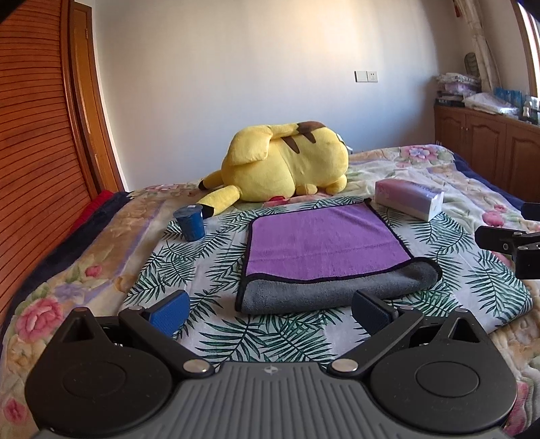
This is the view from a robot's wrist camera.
> How far away from the viewer does the spot at (x=70, y=323) sit, in cm? Tell me briefly.
Somewhere near 7.0 centimeters.
> Tell me how far into the scene the purple towel at pixel (x=321, y=244) sits, measured from the camera. Give it in cm. Tell me briefly.
45.1 centimeters.
> Can you tell how far the tissue pack at pixel (x=409, y=198) is from the camera, in cm? Tell me briefly.
49.4 centimeters.
